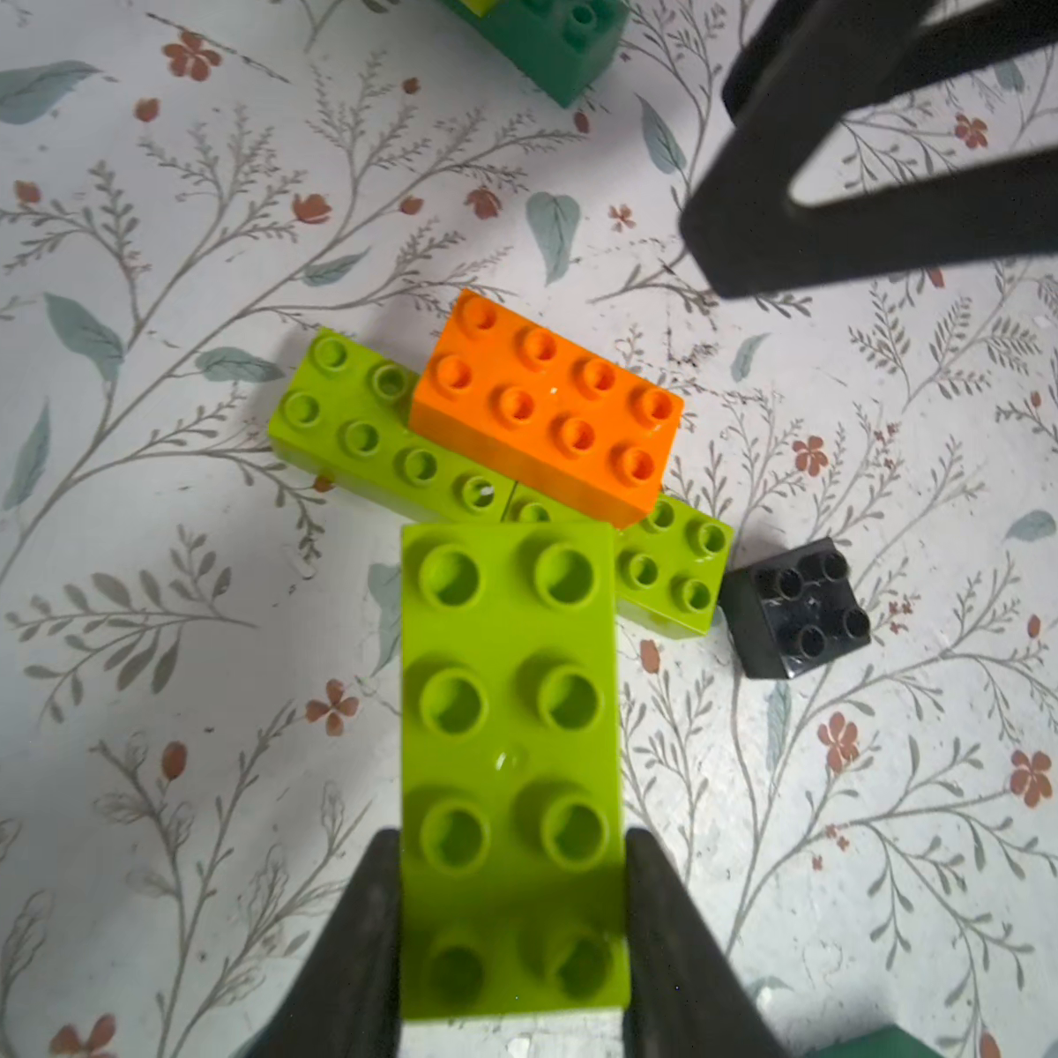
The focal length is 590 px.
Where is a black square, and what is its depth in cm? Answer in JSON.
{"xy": [797, 619], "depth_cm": 16.8}
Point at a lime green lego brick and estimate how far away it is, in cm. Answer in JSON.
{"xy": [509, 626], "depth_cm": 8.7}
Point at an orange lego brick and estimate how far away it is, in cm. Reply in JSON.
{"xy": [521, 398], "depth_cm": 14.7}
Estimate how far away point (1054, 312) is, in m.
0.243
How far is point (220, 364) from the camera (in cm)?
16.4
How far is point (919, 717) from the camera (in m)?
0.190
